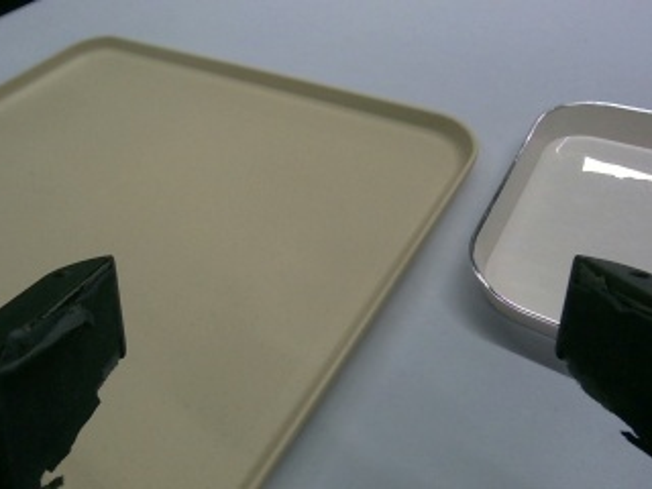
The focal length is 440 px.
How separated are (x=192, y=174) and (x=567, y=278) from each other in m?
0.21

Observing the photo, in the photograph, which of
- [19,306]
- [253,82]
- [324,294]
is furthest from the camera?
[253,82]

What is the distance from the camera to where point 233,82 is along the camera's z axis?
33.3cm

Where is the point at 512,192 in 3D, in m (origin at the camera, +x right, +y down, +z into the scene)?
(0.092, -0.026, 0.225)

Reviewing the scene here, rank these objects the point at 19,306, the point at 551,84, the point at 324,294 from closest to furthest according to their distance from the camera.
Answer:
the point at 19,306 → the point at 324,294 → the point at 551,84

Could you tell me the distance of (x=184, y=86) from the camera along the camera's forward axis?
33.9 cm

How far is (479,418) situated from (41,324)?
152 millimetres

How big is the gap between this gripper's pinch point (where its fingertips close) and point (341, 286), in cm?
9.4

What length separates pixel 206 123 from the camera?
303 millimetres

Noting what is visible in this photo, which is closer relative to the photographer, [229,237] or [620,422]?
[620,422]

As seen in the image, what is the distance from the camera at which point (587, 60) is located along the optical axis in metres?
0.31

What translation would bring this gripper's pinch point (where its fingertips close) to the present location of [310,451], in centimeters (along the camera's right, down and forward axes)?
(-0.8, 6.9, 4.9)

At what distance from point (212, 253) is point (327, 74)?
18.1 centimetres

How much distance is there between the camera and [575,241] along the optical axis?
21.2 centimetres

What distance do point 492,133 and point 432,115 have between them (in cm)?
3.7

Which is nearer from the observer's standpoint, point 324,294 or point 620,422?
point 620,422

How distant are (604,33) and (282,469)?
0.36 m

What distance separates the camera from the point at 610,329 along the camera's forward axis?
0.08m

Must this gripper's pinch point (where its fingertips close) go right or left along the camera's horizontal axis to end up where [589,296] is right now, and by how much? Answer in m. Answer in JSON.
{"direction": "right", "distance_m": 0.044}

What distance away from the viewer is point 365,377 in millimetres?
178

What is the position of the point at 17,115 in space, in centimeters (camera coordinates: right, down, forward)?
(-25.0, -10.5, 34.2)

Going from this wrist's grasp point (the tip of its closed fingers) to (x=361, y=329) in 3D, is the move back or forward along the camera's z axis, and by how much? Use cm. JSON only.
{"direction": "forward", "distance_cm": 7.0}

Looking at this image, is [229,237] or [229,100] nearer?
[229,237]

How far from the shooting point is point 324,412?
171mm

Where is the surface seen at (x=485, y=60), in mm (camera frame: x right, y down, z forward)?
(115, -133, 324)

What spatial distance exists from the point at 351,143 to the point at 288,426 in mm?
171

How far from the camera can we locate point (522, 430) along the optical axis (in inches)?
6.35
